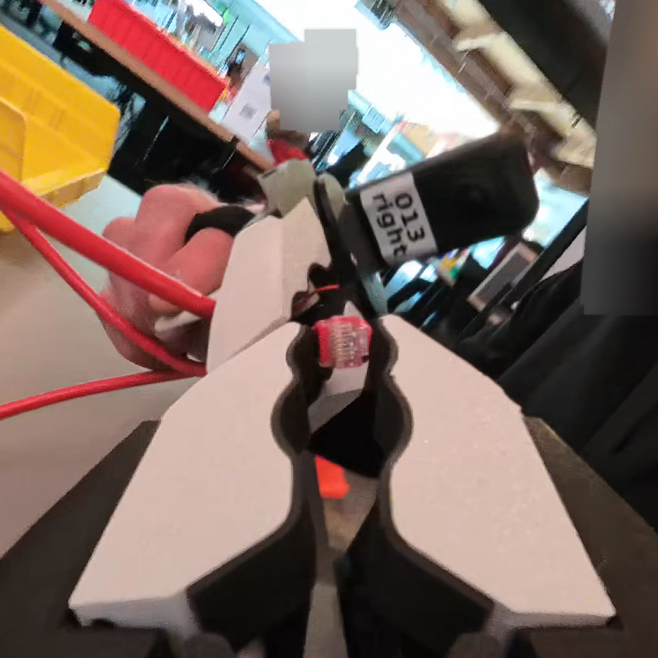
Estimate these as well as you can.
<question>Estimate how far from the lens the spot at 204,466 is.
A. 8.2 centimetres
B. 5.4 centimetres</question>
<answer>A</answer>
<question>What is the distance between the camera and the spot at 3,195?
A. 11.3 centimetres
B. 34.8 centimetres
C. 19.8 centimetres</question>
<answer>A</answer>
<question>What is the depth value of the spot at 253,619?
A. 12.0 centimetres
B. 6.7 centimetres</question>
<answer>B</answer>
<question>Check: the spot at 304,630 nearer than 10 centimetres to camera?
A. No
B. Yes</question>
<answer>A</answer>
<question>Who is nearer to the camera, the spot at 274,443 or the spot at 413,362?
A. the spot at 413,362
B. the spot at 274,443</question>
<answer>B</answer>
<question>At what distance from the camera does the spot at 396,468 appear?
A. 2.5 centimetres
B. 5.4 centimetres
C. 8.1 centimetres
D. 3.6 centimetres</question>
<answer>C</answer>
